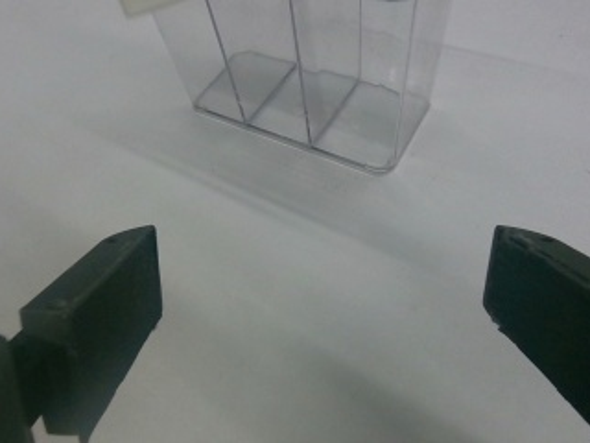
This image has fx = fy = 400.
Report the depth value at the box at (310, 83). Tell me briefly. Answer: The range from the camera to the box at (310, 83) is 167 millimeters.
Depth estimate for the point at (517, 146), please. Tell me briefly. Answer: From where the picture was taken, the point at (517, 146) is about 193 millimeters away.
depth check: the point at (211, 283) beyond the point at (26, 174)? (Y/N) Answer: N
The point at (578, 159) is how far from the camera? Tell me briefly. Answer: The distance from the camera to the point at (578, 159) is 185 millimeters.
